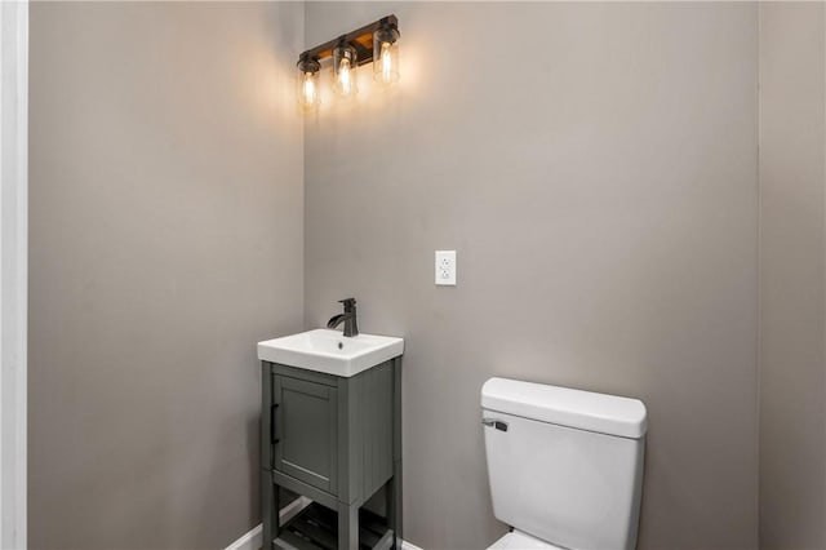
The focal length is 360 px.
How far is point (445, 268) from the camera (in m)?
1.26
